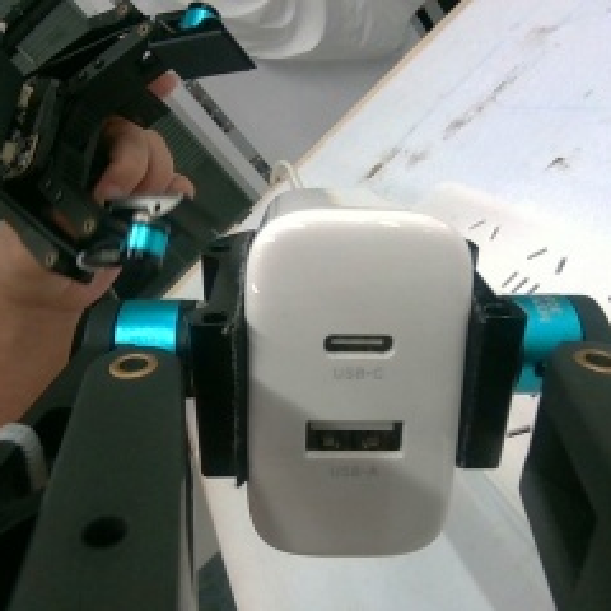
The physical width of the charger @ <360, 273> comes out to 3.3 centimeters.
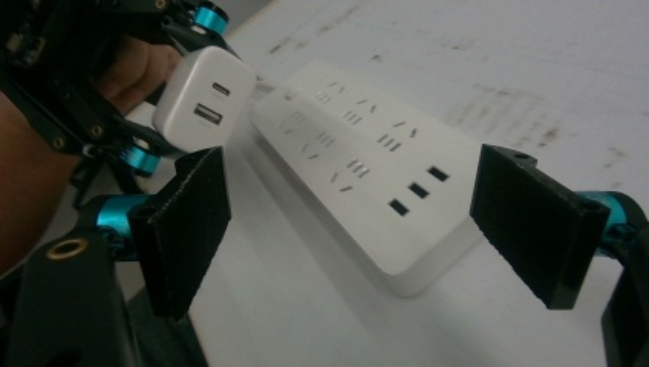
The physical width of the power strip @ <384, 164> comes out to 8.5 centimeters.
